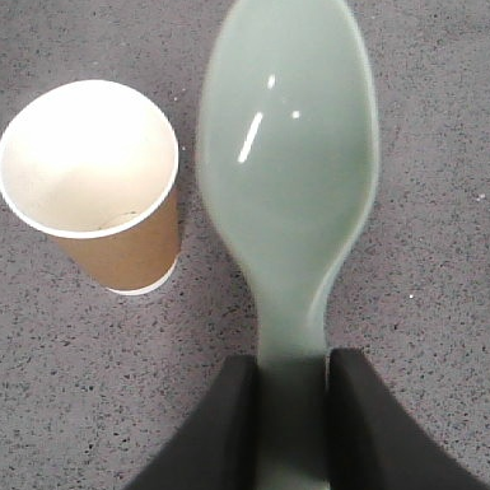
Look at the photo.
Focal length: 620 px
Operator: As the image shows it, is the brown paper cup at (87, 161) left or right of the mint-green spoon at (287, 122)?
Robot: left
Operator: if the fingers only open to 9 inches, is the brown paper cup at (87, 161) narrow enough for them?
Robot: yep
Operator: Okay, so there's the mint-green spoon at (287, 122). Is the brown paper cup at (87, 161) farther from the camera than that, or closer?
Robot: farther
